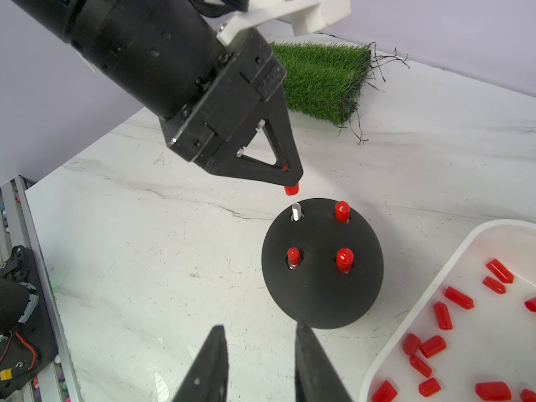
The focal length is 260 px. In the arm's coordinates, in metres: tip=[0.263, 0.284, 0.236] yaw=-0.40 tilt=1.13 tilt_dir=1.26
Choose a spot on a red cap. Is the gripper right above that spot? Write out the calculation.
Red cap: pixel (344, 257)
Spot straight below the gripper: (297, 381)
Gap right in the image ≈ 0.050 m
Gap up in the image ≈ 0.064 m
Image right, in the arm's axes = (cos(yaw), sin(yaw)) = (cos(-0.40), sin(-0.40)) = (0.921, -0.389)
Image up, in the arm's axes = (-sin(yaw), cos(yaw)) = (0.389, 0.921)
Move = gap right × image right + gap up × image up = 0.050 × (0.921, -0.389) + 0.064 × (0.389, 0.921) = (0.071, 0.039) m
Target = tip + move = (0.263, 0.284) + (0.071, 0.039) = (0.334, 0.323) m
Distance to move = √(0.071² + 0.039²) = 0.081 m
Lined up (within 0.02 m)? 0.081 ≥ 0.02, so no
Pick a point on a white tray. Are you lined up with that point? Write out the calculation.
White tray: pixel (499, 340)
Spot straight below the gripper: (297, 381)
Gap right in the image ≈ 0.195 m
Gap up in the image ≈ 0.029 m
Image right, in the arm's axes = (cos(yaw), sin(yaw)) = (cos(-0.40), sin(-0.40)) = (0.921, -0.389)
Image up, in the arm's axes = (-sin(yaw), cos(yaw)) = (0.389, 0.921)
Move = gap right × image right + gap up × image up = 0.195 × (0.921, -0.389) + 0.029 × (0.389, 0.921) = (0.191, -0.049) m
Target = tip + move = (0.263, 0.284) + (0.191, -0.049) = (0.454, 0.235) m
Distance to move = √(0.191² + (-0.049)²) = 0.197 m
Lined up (within 0.02 m)? 0.197 ≥ 0.02, so no
